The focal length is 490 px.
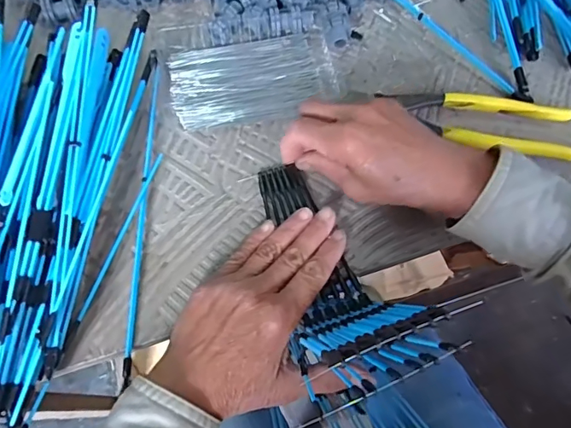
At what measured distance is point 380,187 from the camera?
0.323m

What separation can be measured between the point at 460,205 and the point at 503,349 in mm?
843

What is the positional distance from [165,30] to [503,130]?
1.006 feet

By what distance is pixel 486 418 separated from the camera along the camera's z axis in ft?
1.681

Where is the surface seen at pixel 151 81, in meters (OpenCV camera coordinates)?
(-0.111, -0.110, 0.403)

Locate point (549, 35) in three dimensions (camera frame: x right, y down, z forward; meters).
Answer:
(0.235, -0.160, 0.433)

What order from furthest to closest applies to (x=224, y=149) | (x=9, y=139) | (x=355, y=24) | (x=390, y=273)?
(x=390, y=273) > (x=355, y=24) > (x=224, y=149) > (x=9, y=139)

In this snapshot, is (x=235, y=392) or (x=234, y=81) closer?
(x=235, y=392)

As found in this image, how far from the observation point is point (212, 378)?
28.9 centimetres

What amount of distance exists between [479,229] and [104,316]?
0.852 feet

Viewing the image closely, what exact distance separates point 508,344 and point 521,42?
30.98 inches

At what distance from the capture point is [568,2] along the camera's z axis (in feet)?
1.431

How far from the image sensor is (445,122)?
40.4 centimetres

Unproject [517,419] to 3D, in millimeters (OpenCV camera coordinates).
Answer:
(486, 429, 1016)

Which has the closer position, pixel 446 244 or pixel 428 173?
pixel 428 173

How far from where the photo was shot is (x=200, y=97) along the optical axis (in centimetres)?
40.5

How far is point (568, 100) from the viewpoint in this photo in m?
0.411

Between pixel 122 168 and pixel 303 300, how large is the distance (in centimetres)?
17.9

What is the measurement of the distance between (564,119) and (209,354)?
337 millimetres

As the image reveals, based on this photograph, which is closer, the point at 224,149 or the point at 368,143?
the point at 368,143

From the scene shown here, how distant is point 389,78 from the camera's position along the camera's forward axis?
41.7 cm

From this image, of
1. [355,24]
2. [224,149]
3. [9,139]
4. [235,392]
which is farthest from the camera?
[355,24]

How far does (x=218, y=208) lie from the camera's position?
1.213 ft
